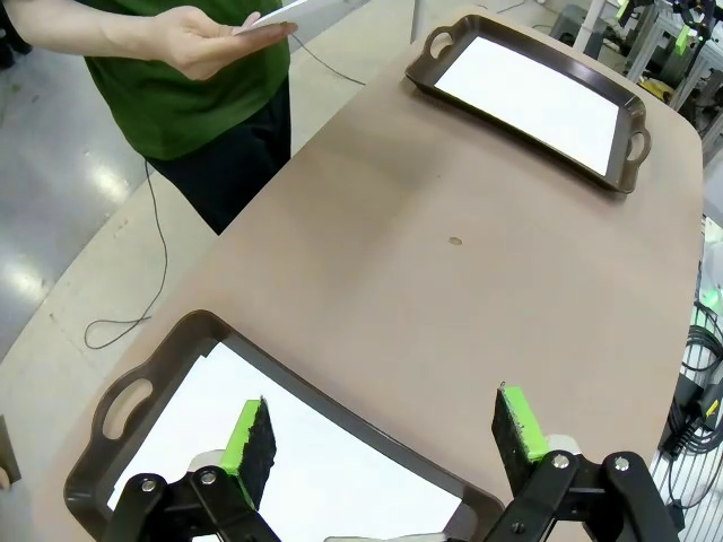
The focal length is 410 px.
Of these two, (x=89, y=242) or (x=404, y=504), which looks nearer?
(x=404, y=504)

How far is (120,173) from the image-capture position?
1594 mm

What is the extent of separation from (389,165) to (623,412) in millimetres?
428

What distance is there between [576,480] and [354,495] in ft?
1.056

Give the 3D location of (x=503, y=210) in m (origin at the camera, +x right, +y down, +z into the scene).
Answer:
(0.184, -0.084, 0.497)

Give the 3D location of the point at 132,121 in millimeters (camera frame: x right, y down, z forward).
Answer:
(-320, -219, 487)

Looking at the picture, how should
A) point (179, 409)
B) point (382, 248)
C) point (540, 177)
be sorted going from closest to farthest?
point (179, 409), point (382, 248), point (540, 177)

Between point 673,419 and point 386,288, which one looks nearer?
point 386,288

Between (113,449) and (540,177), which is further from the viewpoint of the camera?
(540,177)

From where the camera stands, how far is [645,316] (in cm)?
44.2

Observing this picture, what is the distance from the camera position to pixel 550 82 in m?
0.607

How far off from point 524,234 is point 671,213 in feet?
0.969

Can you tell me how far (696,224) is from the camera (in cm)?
50.8

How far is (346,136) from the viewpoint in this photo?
21.32 inches

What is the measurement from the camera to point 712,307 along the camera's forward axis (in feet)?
1.938

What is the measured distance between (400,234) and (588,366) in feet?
0.896

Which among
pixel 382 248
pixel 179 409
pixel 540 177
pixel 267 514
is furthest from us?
pixel 540 177

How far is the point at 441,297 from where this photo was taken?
0.447 m

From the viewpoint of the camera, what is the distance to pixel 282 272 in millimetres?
456

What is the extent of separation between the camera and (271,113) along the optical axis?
0.639 metres

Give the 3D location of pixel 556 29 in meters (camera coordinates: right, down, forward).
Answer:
(1.026, -1.283, 1.683)

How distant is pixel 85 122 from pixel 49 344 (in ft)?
4.024

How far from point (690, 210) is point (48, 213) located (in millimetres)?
2248
